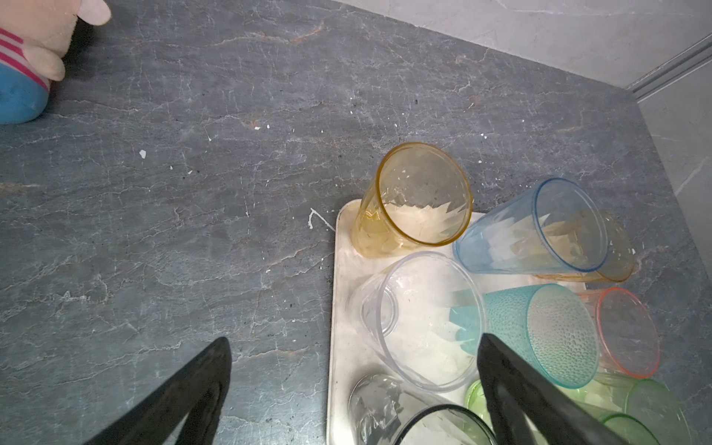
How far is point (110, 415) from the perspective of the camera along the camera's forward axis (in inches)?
8.61

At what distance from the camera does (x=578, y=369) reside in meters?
0.213

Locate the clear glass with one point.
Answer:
(423,320)

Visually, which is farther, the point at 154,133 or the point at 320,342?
the point at 154,133

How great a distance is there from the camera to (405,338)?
0.949 feet

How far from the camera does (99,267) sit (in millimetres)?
247

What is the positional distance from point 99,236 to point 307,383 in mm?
257

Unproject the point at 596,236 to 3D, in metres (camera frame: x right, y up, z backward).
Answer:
(0.230, -0.023, -0.238)

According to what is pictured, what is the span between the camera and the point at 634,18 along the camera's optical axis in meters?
0.487

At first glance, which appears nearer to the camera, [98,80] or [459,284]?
[459,284]

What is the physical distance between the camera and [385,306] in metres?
0.298

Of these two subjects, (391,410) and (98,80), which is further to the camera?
(98,80)

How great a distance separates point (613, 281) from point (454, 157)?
238mm

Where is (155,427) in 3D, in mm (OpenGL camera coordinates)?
(-50, -50, -62)

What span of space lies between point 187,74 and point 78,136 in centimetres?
13.7

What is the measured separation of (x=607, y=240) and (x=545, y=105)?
386 millimetres

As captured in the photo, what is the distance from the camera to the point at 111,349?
0.232 meters

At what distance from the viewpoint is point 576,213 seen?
25.0 cm
